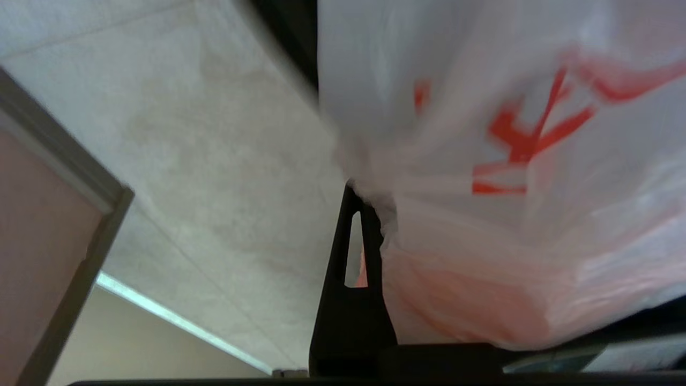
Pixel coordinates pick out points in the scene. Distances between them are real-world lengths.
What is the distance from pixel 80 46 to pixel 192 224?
256 millimetres

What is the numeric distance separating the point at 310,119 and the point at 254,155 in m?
0.08

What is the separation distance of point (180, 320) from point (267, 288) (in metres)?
0.21

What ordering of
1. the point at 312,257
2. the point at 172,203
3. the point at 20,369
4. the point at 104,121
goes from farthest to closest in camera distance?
1. the point at 312,257
2. the point at 172,203
3. the point at 104,121
4. the point at 20,369

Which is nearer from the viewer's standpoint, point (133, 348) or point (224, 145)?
point (224, 145)

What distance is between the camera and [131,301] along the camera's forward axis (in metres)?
0.63

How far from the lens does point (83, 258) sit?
360 millimetres

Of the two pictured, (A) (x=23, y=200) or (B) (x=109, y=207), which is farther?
(B) (x=109, y=207)

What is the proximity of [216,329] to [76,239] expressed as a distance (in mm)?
439

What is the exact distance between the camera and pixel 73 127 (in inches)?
14.42

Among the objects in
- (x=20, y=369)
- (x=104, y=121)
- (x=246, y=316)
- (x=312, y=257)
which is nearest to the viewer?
(x=20, y=369)

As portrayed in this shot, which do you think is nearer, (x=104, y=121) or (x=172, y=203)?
(x=104, y=121)

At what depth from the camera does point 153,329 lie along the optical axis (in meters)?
0.66

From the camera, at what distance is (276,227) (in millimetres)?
519

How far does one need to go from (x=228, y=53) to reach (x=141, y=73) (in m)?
0.09

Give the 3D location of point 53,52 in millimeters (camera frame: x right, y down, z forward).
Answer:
(-265, -135, 319)

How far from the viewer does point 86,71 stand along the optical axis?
13.13 inches

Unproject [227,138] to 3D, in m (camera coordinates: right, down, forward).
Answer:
(-0.134, -0.071, 0.409)

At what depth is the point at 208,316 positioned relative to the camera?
2.242 ft

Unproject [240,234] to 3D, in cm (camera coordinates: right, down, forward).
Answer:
(-15.2, 5.4, 52.3)

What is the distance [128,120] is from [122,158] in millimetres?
53

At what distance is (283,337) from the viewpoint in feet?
2.53

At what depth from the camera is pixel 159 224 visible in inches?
19.31
